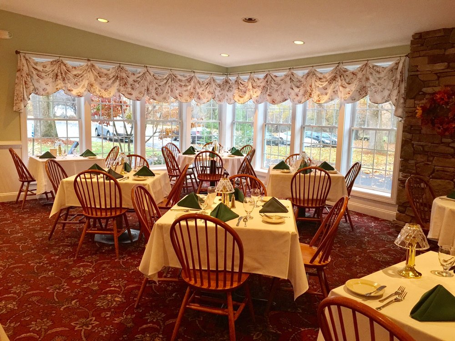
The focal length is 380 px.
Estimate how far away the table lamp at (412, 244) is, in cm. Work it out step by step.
Edges: (409, 223), (415, 278)
True span across the view ≈ 27.4 cm
Span in the image = √((415 − 409)² + (278 − 223)²) = 55 px
Distance = focal length × true span / span in the image = 380 × 27.4 / 55 = 189.3 cm
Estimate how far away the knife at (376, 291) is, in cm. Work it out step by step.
Edges: (365, 296), (386, 285)
True span across the view ≈ 10.0 cm
Span in the image = √((386 − 365)² + (296 − 285)²) = 24 px
Distance = focal length × true span / span in the image = 380 × 10.0 / 24 = 158.3 cm
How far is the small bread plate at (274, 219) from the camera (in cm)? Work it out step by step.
Edges: (261, 218), (285, 220)
True span across the view ≈ 16.2 cm
Span in the image = √((285 − 261)² + (220 − 218)²) = 24 px
Distance = focal length × true span / span in the image = 380 × 16.2 / 24 = 256.5 cm
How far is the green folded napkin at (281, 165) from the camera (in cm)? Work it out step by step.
Edges: (272, 168), (289, 168)
True span across the view ≈ 22.8 cm
Span in the image = 289 − 272 = 17 px
Distance = focal length × true span / span in the image = 380 × 22.8 / 17 = 509.6 cm
